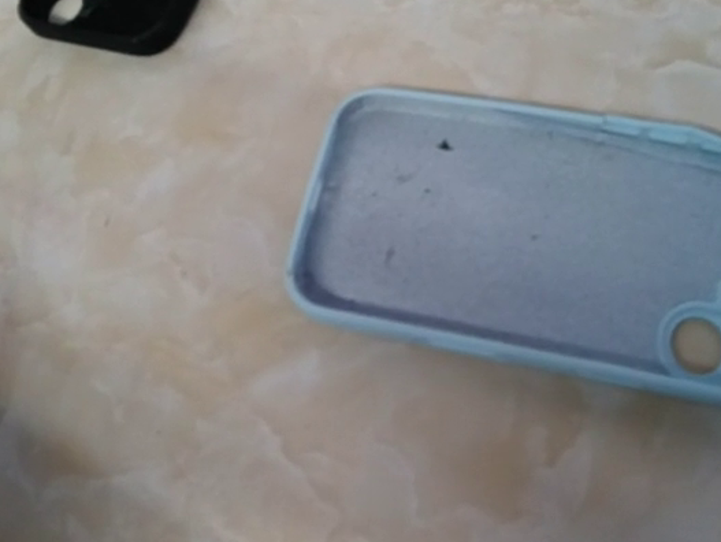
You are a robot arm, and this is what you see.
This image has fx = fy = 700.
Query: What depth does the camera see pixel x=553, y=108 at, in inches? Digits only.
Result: 8.4
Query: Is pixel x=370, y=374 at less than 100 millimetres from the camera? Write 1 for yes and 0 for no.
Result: 0
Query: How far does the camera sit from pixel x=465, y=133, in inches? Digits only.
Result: 8.4
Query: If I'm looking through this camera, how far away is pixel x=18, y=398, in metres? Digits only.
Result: 0.216
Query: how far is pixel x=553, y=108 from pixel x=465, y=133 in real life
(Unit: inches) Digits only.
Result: 1.1
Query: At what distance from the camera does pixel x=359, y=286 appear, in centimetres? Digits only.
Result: 20.5
